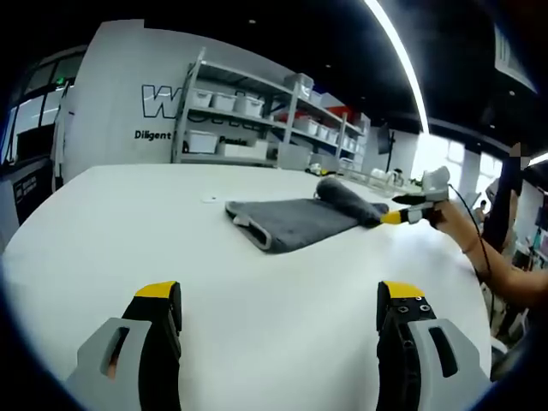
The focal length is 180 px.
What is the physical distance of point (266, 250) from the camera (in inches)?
9.42

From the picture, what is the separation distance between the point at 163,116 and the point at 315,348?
8.801 ft

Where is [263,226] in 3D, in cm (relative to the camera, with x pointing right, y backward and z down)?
(-2.0, -25.7, 3.1)

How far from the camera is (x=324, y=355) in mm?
97

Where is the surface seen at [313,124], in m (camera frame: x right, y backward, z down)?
(0.634, -2.932, -1.404)

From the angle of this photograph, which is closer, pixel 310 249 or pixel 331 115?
pixel 310 249

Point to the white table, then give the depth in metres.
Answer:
[128,223], 0.217 metres

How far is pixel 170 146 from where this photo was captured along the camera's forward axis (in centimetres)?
209.9

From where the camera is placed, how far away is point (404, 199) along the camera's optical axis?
40.7 centimetres

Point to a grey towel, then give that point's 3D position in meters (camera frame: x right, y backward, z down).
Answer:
[295,221], at (0.032, -0.317, 0.029)

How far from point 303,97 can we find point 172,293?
312.9 centimetres

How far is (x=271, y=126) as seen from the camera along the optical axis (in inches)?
108.85

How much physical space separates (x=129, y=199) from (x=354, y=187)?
115.3 centimetres

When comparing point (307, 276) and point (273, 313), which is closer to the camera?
point (273, 313)

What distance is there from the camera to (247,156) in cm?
248.8

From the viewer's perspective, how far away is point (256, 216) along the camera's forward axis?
29.7 cm

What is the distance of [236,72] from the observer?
1763 mm

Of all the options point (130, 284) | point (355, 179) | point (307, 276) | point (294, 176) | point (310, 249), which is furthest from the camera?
point (355, 179)

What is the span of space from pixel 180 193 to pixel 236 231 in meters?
0.22
